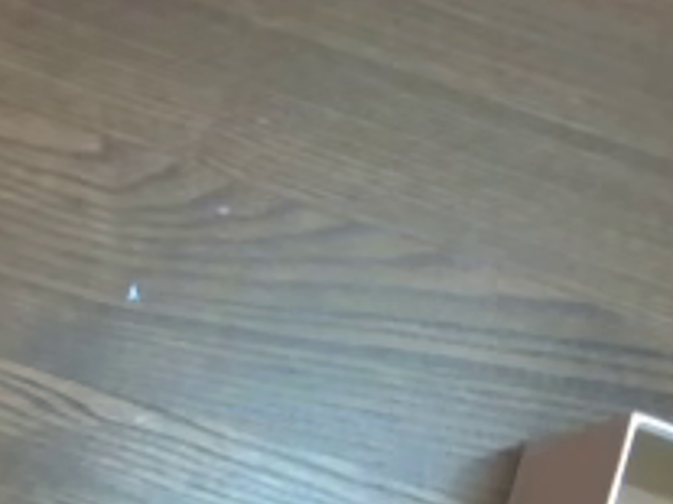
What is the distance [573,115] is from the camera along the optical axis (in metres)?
0.599

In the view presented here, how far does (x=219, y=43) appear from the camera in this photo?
558 millimetres

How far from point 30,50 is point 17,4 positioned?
2.6cm

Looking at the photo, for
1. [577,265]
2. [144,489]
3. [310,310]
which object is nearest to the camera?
[144,489]

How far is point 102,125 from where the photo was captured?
1.736ft

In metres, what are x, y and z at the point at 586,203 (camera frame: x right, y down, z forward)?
(0.129, -0.024, 0.585)

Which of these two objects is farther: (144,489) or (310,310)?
(310,310)

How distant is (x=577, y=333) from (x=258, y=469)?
7.15 inches

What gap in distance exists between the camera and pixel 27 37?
1.748 feet

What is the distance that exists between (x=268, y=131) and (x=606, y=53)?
197 millimetres

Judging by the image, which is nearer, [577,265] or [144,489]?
[144,489]

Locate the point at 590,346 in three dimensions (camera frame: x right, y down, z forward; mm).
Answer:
(127, 50, 561)

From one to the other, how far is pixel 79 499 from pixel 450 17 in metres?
0.323

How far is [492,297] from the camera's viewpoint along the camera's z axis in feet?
1.821

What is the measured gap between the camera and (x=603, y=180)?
59.2 cm

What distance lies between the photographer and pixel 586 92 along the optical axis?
60.6 cm

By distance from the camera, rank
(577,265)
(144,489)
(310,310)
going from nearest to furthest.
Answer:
(144,489)
(310,310)
(577,265)

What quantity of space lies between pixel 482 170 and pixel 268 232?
0.397 feet

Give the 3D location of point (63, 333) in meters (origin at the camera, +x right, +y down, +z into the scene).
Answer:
(-0.131, 0.038, 0.493)

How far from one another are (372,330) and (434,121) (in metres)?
0.119

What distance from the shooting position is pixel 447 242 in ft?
1.830

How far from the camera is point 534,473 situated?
19.94 inches
